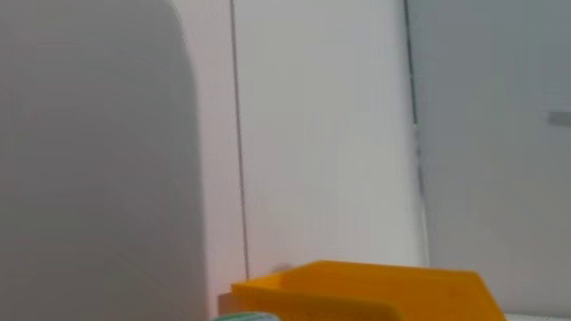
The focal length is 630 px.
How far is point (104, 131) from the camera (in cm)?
52.9
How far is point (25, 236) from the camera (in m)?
0.47
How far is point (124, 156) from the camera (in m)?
0.54
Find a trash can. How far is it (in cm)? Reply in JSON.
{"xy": [373, 289], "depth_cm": 66.1}
